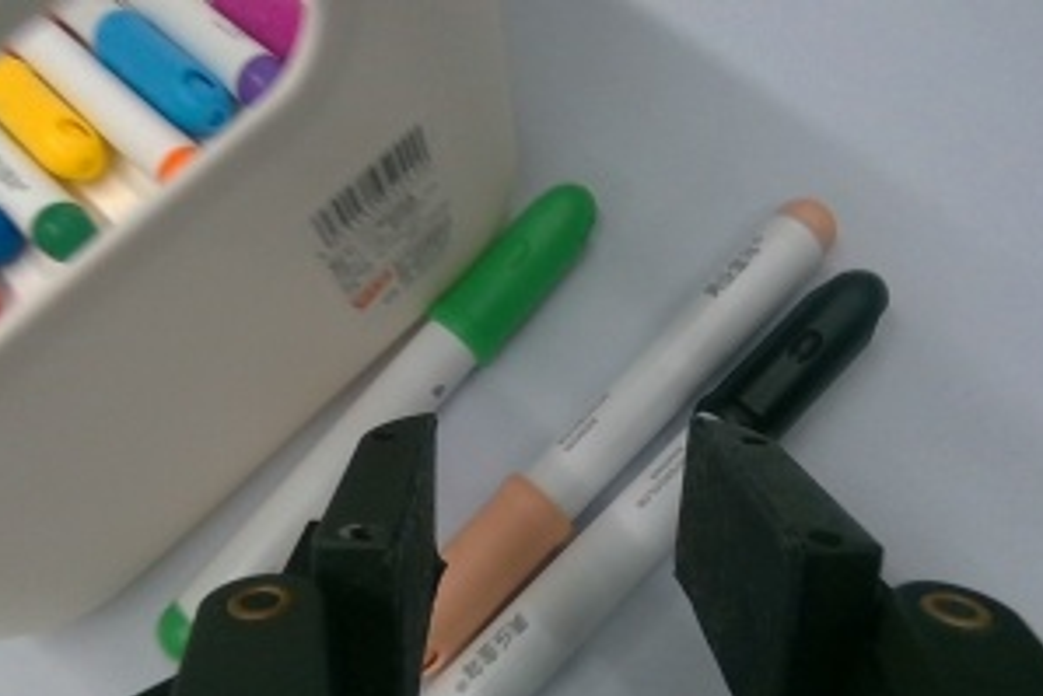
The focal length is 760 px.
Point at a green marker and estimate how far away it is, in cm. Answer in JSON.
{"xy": [488, 306], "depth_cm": 16.8}
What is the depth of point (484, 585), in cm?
14.8
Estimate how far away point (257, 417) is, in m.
0.152
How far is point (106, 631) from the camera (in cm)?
17.1
